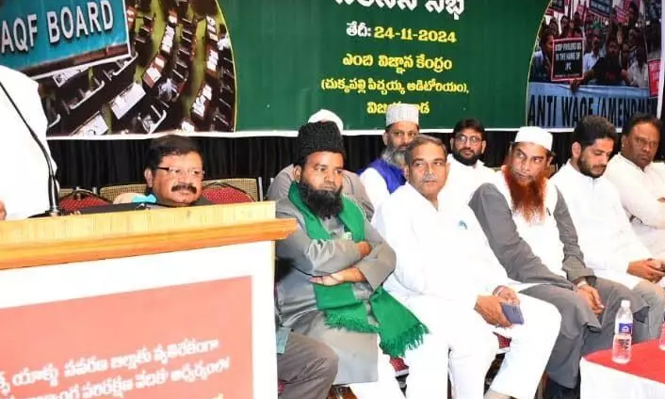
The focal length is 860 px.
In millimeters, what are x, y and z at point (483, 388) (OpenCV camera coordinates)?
(574, 717, 3296)

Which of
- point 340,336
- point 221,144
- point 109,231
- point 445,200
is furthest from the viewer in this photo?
point 221,144

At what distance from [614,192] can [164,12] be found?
8.31 ft

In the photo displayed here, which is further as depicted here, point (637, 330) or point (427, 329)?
point (637, 330)

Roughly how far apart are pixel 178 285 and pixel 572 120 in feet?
18.8

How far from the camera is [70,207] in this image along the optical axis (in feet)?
11.0

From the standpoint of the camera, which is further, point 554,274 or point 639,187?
point 639,187

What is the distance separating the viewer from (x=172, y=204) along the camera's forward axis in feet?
8.61

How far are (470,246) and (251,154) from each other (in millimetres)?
1962

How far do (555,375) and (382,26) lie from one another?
2.81m

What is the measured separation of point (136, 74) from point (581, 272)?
97.3 inches

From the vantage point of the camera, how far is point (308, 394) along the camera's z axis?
265cm

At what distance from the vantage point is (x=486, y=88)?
6.23m

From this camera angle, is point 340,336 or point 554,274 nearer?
point 340,336

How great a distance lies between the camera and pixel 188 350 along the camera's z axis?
1.56m

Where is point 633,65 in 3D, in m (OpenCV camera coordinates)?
(2.53, -1.13, 7.21)

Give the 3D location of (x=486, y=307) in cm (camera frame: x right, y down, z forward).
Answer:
(58, 41, 327)

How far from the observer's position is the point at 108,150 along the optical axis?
4599 mm

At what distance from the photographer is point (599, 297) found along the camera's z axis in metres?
3.79

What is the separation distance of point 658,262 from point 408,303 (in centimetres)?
145

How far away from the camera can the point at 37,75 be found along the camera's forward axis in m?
4.24

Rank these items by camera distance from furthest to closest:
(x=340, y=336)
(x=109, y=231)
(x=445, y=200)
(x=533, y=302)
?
(x=445, y=200)
(x=533, y=302)
(x=340, y=336)
(x=109, y=231)

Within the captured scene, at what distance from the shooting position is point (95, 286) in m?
1.44
